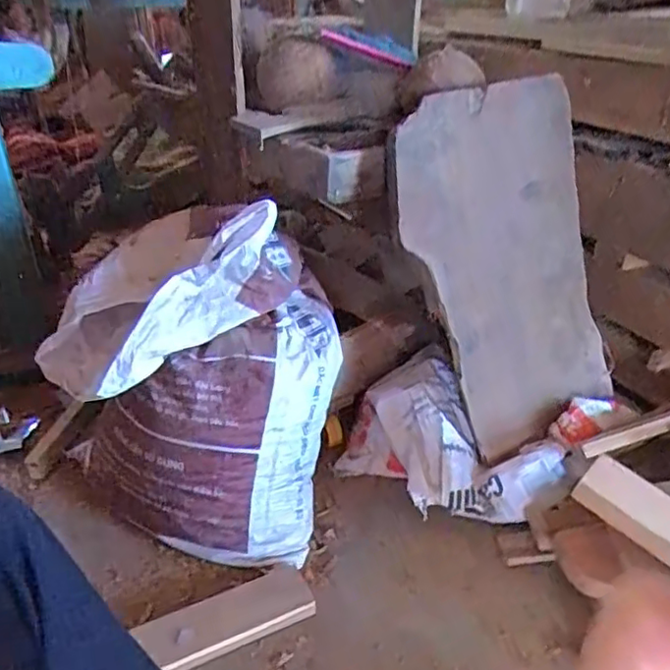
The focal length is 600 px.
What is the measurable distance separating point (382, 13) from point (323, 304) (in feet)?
1.721

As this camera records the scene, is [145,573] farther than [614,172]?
No

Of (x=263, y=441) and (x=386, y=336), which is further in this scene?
(x=386, y=336)

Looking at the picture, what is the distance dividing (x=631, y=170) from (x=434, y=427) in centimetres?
53.9

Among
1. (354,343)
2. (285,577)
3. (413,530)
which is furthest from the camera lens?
(354,343)

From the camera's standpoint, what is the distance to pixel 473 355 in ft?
2.909

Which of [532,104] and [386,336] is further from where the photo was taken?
[386,336]

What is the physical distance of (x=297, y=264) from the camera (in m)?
0.912

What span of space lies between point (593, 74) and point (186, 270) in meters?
0.708

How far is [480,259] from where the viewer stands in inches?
33.72

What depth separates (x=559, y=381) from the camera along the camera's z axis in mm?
912

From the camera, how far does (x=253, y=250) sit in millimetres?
781

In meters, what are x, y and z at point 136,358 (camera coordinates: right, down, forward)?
(-0.252, 0.029, 0.760)

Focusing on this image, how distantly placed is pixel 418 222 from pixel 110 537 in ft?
2.112

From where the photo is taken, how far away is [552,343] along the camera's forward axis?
2.977ft

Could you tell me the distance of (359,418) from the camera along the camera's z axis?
1033 millimetres

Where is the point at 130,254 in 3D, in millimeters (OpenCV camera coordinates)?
(-307, -120, 896)

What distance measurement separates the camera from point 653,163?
0.938 meters

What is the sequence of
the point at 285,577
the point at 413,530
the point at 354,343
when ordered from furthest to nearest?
the point at 354,343
the point at 413,530
the point at 285,577

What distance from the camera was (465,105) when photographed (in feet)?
2.557

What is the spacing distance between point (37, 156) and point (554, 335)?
125.0 cm

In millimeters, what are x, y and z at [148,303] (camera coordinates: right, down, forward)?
(-240, -41, 772)

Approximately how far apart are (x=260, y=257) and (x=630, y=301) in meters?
0.650
